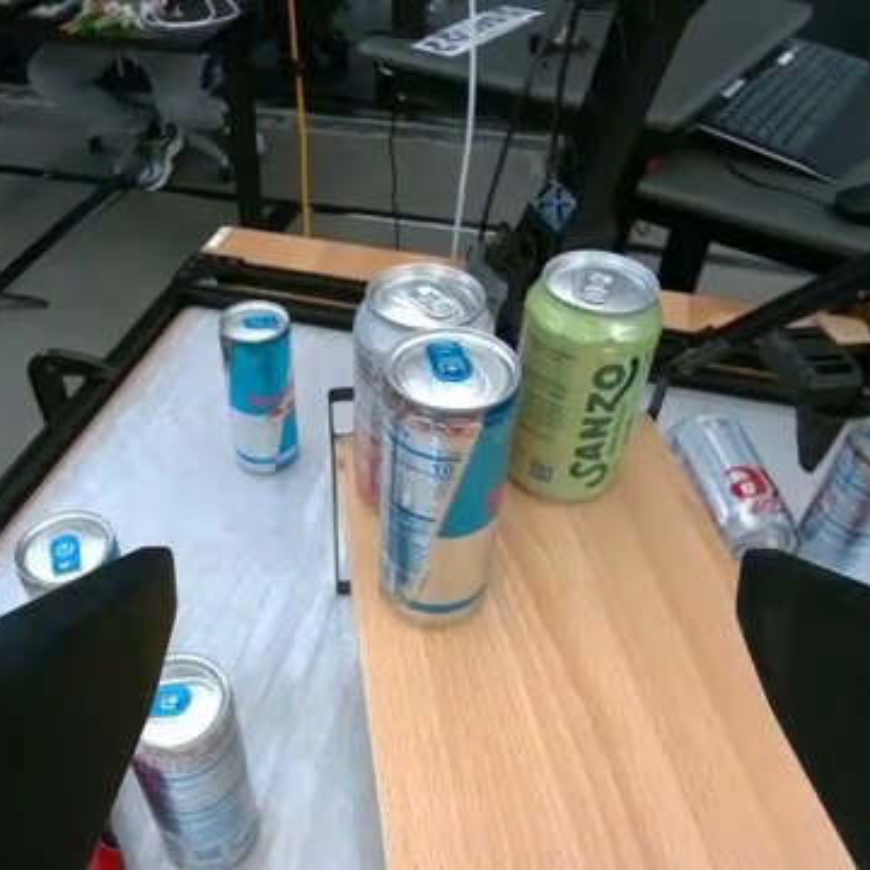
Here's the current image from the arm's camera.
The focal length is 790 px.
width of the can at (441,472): 50 mm.
